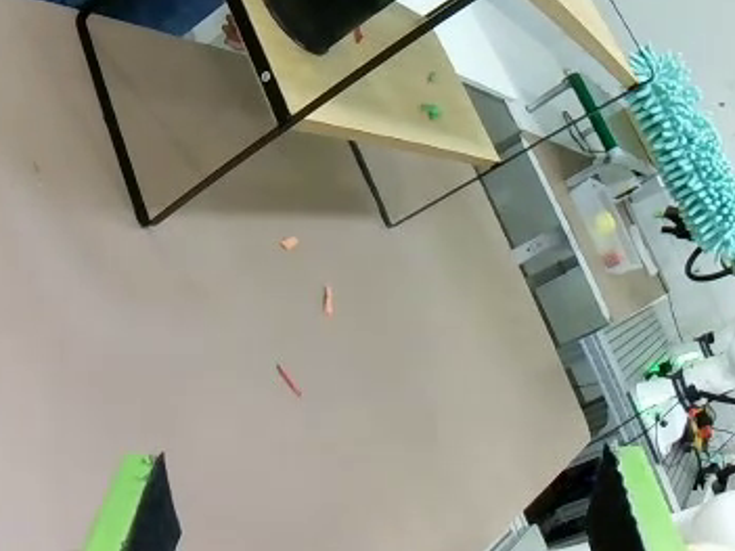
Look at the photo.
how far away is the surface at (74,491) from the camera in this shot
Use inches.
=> Approximately 16.9 in.
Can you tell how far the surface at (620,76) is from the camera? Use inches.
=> Approximately 28.2 in.
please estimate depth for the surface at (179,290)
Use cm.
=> Approximately 59.1 cm.
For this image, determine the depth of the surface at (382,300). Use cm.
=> Approximately 85.4 cm.
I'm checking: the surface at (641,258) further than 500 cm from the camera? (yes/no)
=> No.
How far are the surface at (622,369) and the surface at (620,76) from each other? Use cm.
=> Approximately 186.8 cm.
